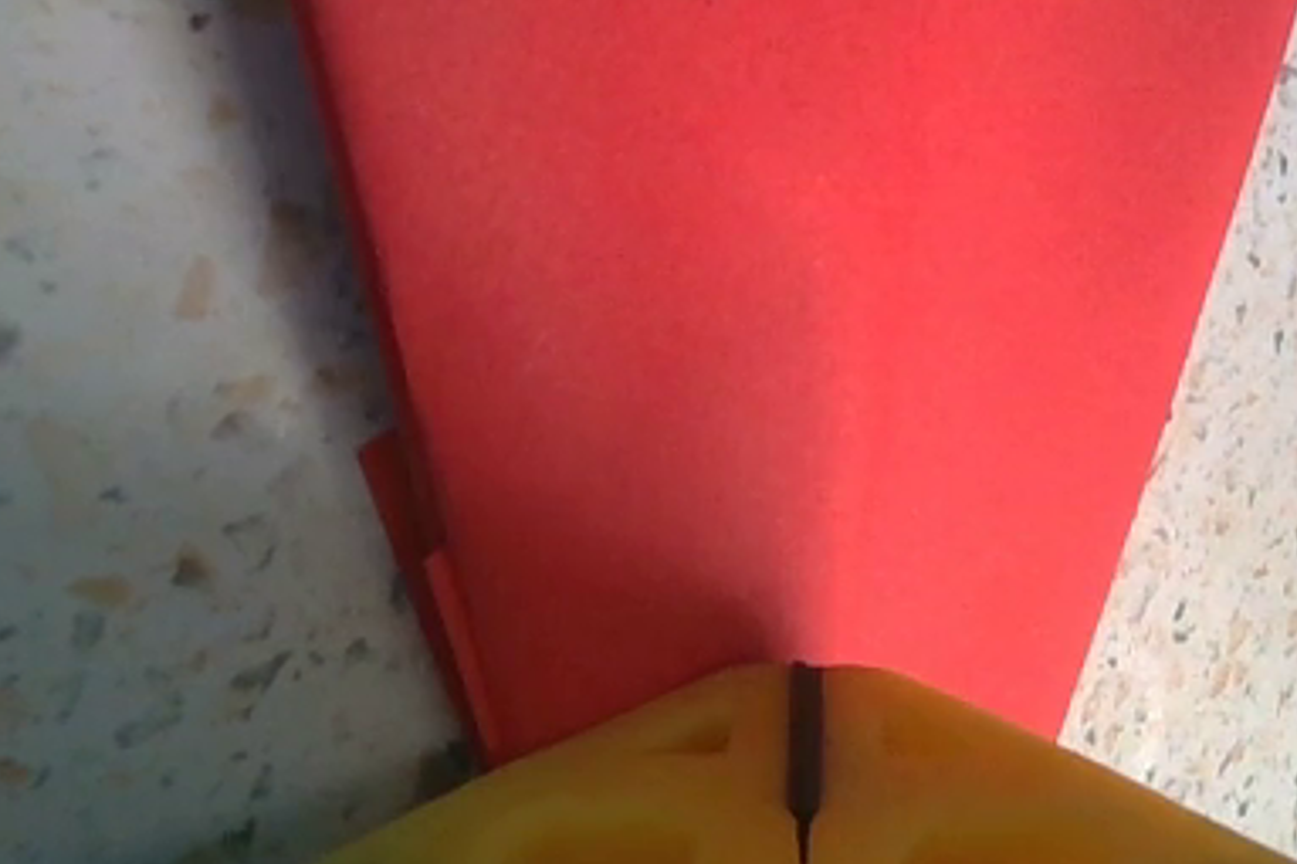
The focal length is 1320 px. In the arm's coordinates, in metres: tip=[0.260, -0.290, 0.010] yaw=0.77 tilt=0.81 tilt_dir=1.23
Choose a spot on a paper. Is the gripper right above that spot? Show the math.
Paper: pixel (787, 59)
Spot straight below the gripper: (766, 723)
Error right in the picture ≈ -0.003 m
Error up in the picture ≈ 0.047 m
Picture right, in the arm's axes = (cos(yaw), sin(yaw)) = (cos(0.77), sin(0.77)) = (0.718, 0.696)
Picture up, in the arm's axes = (-sin(yaw), cos(yaw)) = (-0.696, 0.718)
Move = error right × picture right + error up × picture up = -0.003 × (0.718, 0.696) + 0.047 × (-0.696, 0.718) = (-0.035, 0.032) m
New position = tip + move = (0.260, -0.290) + (-0.035, 0.032) = (0.225, -0.258) m
Distance to move = √((-0.035)² + 0.032²) = 0.047 m
Lined up (within 0.02 m)? 0.047 ≥ 0.02, so no
